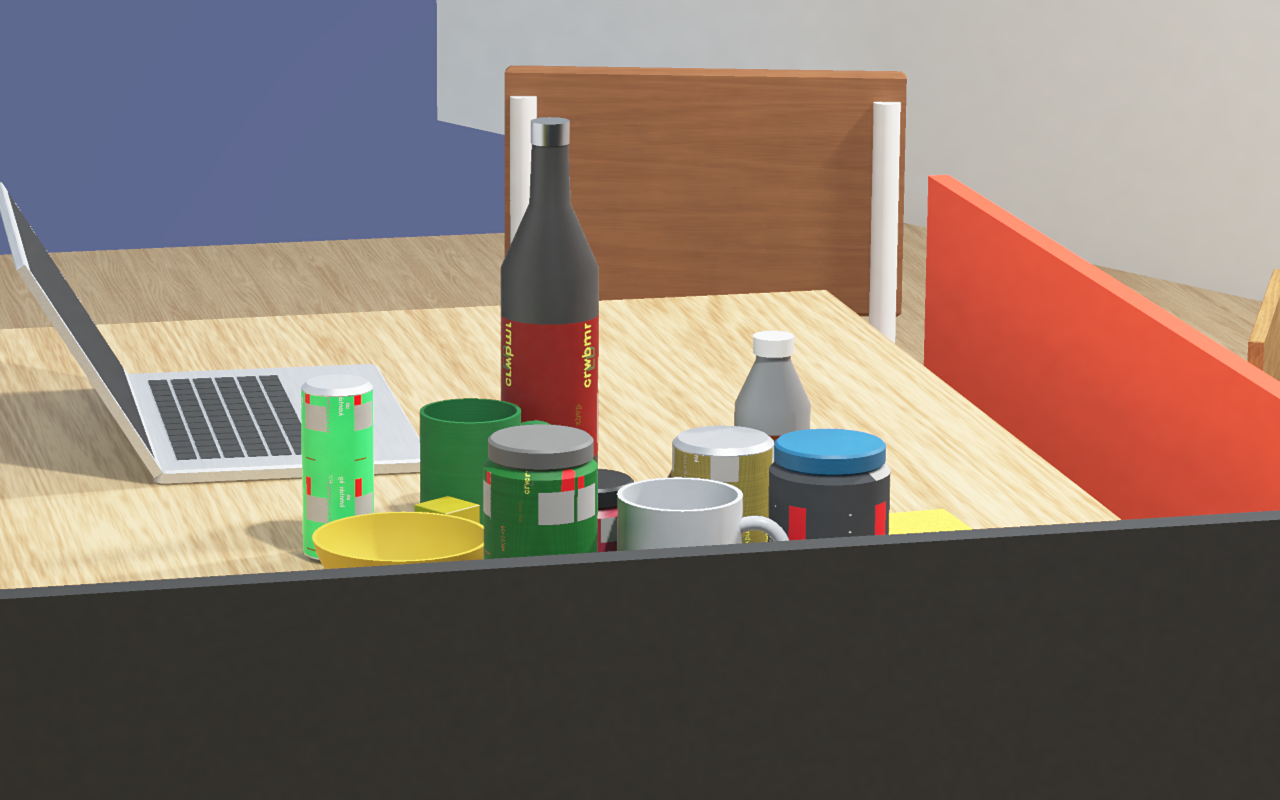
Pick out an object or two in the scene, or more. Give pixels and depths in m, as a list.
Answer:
- bottle (550,298): 3.223 m
- laptop (201,405): 3.535 m

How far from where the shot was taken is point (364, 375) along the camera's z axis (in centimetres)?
364.0

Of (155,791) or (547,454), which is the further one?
(547,454)

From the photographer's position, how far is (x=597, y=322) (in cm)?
325.8

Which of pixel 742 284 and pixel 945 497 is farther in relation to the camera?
pixel 742 284

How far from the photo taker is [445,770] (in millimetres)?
2514

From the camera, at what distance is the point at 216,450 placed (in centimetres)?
339.1

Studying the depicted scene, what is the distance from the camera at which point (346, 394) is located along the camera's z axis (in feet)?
10.15

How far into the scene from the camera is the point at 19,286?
723.7 centimetres

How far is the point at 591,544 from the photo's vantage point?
288.8cm

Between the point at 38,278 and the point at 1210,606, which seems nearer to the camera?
the point at 1210,606

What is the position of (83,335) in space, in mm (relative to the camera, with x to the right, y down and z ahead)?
(-448, -52, 3402)

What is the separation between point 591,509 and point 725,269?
1.59 meters

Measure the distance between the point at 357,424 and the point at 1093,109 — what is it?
4.45m

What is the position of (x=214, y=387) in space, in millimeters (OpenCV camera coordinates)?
(-362, -11, 3591)

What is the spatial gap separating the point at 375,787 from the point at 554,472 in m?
0.41

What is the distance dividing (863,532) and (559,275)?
0.40 metres

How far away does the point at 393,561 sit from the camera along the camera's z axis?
117.39 inches
